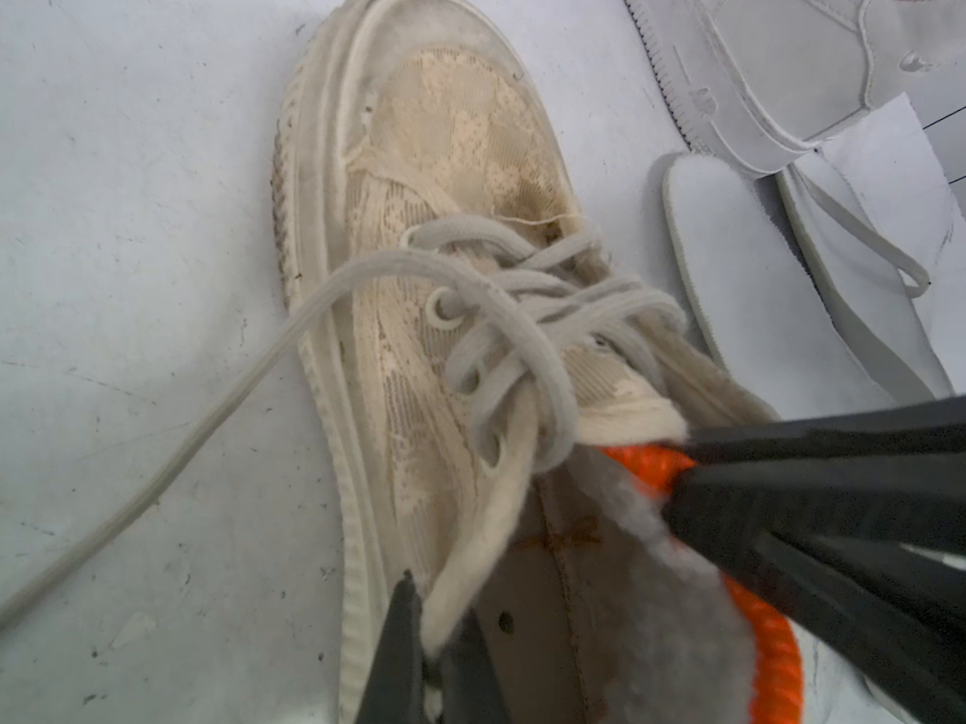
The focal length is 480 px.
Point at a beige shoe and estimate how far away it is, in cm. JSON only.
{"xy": [417, 162], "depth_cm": 13.8}
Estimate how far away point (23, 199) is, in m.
0.12
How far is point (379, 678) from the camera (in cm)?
6.6
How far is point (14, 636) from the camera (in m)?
0.10
